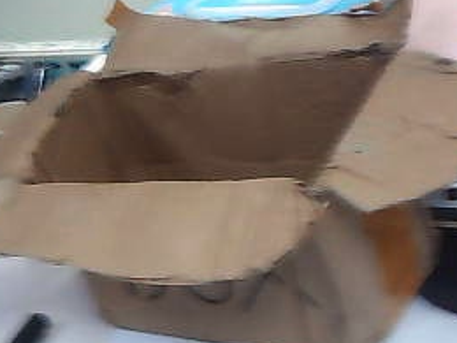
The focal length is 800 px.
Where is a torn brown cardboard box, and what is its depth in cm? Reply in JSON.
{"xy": [213, 116], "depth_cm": 49.6}
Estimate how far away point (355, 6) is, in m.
0.50
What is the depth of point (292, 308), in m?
0.46
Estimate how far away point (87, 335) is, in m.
0.53
